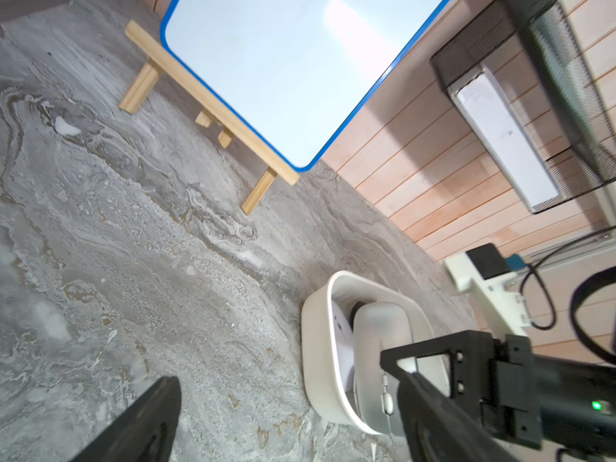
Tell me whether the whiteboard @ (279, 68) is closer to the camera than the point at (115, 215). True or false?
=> false
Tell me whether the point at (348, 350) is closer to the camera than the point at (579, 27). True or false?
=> true
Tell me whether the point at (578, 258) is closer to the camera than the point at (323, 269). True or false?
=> false
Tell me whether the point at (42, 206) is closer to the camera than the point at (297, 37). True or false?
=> true
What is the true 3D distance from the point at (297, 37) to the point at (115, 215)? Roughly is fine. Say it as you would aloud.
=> ten inches
